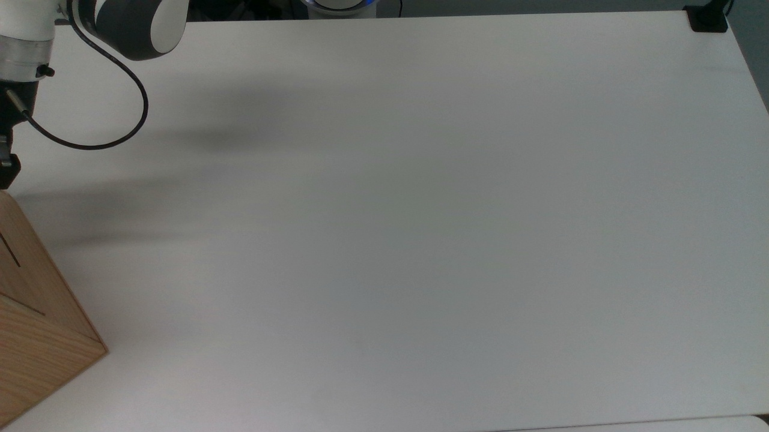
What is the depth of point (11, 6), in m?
0.52
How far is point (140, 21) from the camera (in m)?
0.57
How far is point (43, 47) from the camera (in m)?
0.56
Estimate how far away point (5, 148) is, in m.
0.59
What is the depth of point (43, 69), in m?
0.57
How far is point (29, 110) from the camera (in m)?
0.60
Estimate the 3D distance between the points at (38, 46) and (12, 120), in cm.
9.1
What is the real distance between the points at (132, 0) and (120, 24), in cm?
2.9
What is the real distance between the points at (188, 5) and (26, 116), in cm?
21.9
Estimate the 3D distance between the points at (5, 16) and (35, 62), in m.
0.05
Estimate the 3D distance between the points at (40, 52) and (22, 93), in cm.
5.2
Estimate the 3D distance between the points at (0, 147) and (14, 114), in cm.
4.1
